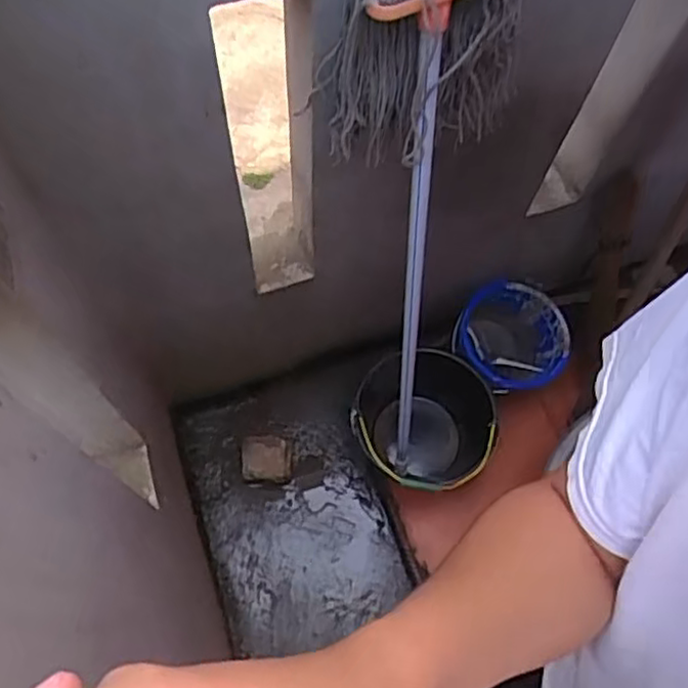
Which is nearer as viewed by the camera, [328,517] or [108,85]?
[108,85]

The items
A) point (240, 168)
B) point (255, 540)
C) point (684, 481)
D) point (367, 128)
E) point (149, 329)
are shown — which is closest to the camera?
point (684, 481)

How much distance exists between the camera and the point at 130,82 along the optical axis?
2.303ft

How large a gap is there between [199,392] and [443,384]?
1.828ft

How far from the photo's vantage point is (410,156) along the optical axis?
775 millimetres

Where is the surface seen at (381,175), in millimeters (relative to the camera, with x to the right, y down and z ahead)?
(47, -211, 861)

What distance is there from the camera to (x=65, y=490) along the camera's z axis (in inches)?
23.20

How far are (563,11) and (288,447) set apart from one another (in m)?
1.109

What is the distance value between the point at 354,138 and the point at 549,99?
12.08 inches

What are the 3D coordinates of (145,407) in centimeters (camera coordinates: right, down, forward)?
(-40.0, 12.8, 140.8)

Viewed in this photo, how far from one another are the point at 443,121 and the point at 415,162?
0.086 metres

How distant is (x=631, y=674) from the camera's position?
408 mm

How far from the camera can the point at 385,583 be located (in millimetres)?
1547

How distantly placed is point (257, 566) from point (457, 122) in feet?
3.521

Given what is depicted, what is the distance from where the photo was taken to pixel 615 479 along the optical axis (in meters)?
0.366

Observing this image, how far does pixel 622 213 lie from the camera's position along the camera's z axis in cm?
133.3

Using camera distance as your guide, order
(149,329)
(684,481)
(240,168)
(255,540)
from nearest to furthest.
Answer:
(684,481)
(149,329)
(255,540)
(240,168)

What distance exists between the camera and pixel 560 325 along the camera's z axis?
60.63 inches

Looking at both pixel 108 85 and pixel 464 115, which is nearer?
pixel 108 85

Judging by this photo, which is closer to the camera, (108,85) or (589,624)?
(589,624)

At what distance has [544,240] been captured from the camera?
4.546 ft

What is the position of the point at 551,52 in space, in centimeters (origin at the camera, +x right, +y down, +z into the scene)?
(24.1, -33.9, 80.0)

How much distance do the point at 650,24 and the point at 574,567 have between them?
76.1 centimetres
